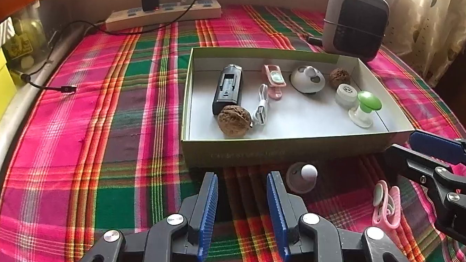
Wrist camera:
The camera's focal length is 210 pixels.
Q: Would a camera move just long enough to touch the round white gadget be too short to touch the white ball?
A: no
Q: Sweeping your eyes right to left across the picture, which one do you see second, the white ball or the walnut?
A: the walnut
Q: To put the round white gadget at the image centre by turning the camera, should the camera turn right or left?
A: right
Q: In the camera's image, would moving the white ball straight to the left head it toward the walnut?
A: yes
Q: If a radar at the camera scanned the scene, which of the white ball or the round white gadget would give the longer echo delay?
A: the round white gadget
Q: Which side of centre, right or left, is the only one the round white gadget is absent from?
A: left
